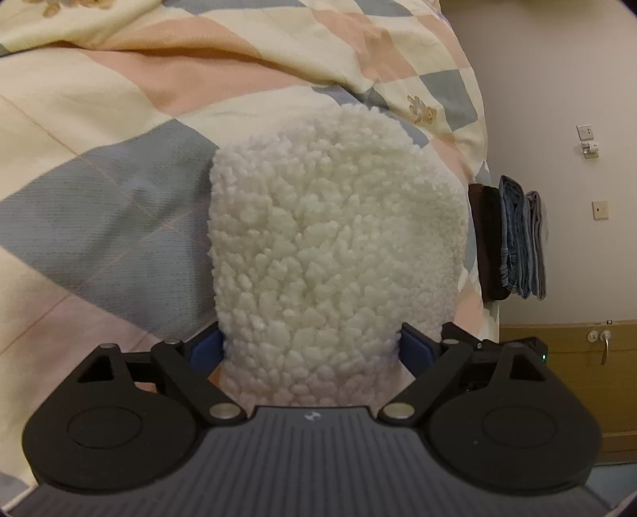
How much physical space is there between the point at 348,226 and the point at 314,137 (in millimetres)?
40

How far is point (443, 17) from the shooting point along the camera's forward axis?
24.32 inches

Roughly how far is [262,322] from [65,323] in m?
0.096

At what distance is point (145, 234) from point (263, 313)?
8.3 cm

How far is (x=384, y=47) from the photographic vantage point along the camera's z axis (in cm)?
34.0

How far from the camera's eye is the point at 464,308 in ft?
1.528

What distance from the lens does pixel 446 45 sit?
41.7 centimetres

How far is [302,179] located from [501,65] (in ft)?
5.924

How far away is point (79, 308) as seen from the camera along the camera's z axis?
0.107m

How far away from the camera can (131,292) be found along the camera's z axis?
132 mm

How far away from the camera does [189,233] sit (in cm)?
16.1

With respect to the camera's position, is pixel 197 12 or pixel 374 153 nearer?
pixel 374 153

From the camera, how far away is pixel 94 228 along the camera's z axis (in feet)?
0.388

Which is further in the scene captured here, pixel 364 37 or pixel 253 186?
pixel 364 37

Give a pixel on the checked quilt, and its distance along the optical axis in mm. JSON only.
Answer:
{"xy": [100, 223], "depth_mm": 121}

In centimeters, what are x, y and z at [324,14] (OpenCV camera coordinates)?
(1.3, -27.7, 26.1)

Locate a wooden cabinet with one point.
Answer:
[568,379]

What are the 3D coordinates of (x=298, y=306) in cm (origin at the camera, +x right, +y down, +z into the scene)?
(-0.6, 2.0, 11.3)

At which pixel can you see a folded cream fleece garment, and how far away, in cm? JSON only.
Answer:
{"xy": [331, 239], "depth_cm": 11.3}

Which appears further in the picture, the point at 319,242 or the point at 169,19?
the point at 169,19
